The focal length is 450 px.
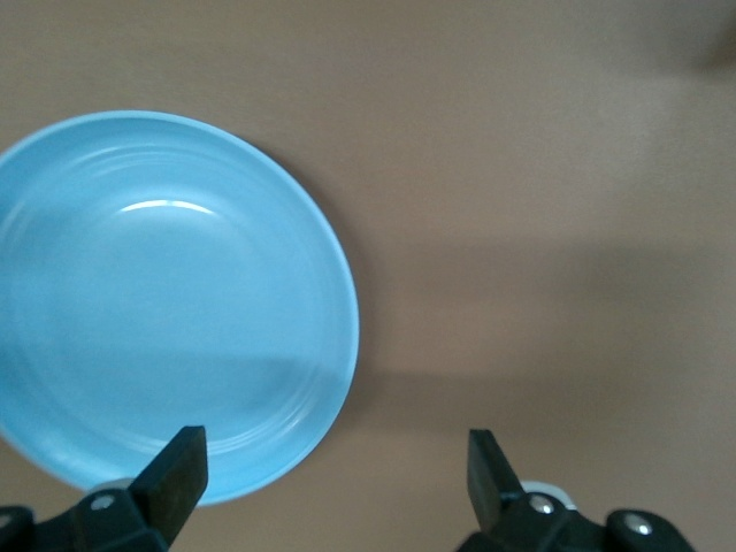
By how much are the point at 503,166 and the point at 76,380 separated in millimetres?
254

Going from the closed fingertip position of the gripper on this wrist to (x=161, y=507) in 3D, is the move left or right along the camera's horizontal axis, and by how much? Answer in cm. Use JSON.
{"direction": "left", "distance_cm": 4.5}

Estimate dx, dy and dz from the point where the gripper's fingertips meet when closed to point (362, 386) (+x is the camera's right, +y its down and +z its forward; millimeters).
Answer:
(6, 1, 82)

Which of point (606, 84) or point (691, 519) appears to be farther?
point (691, 519)

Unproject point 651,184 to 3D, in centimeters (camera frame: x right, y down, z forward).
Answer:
(14.2, -4.7, 22.3)

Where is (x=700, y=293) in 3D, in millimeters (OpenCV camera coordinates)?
(175, 9, 234)

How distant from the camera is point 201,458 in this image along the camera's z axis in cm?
14.7

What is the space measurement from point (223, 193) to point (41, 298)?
11.3 centimetres

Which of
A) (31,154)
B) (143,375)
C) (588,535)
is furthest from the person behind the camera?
(143,375)

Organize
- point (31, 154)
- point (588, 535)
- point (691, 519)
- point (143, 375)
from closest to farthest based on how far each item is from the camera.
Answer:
1. point (588, 535)
2. point (31, 154)
3. point (143, 375)
4. point (691, 519)

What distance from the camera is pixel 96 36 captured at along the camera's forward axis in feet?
0.689

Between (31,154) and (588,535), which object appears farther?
(31,154)

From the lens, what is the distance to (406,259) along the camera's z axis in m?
0.231

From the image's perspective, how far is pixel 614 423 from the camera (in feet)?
0.820

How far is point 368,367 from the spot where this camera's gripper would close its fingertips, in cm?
8.1

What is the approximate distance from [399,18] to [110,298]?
7.95 inches

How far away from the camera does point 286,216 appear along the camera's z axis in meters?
0.218

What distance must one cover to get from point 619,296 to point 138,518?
233 mm

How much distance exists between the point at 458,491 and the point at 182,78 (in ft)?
0.878

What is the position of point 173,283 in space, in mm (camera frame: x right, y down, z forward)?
(-103, 3, 231)

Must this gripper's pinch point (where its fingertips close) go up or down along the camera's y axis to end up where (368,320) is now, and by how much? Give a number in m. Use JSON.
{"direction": "up", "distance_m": 0.037}

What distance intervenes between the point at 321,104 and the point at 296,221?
5.8 cm

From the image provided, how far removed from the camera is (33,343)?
235mm

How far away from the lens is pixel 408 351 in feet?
0.792

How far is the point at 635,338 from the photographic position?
0.239 metres

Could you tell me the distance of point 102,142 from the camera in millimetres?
209

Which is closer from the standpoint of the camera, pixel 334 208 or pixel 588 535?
pixel 588 535
